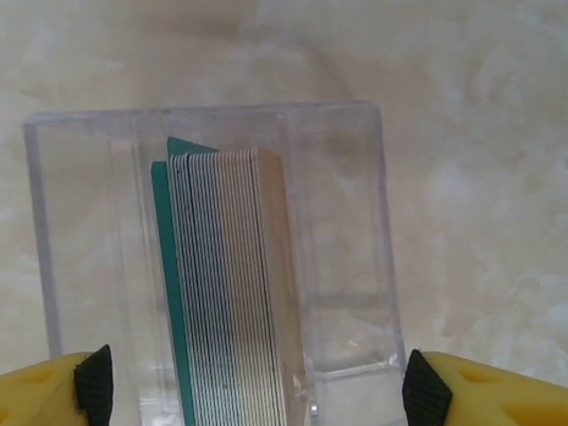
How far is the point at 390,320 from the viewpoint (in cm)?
20.4

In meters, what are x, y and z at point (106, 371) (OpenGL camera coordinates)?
(-0.036, -0.032, -0.095)

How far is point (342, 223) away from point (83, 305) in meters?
0.104

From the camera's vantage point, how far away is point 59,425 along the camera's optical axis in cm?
7.4

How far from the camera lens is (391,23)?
201mm

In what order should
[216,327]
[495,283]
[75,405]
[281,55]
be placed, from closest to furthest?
[75,405], [216,327], [281,55], [495,283]

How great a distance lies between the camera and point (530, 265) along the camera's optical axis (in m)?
0.220

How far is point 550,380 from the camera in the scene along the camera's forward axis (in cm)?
22.4

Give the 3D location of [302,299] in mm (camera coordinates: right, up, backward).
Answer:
(7, -34, -194)

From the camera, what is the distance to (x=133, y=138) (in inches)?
6.94

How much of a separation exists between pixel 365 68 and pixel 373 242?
0.235 feet

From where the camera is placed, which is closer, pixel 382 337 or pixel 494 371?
pixel 494 371

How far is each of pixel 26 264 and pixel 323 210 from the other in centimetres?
11.4

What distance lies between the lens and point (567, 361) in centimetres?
22.6

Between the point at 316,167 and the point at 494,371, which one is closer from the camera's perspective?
the point at 494,371

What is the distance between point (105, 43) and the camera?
0.173 meters

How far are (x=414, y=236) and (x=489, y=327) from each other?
2.11 inches

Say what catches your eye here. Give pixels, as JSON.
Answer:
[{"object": "clear box", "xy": [346, 238]}]
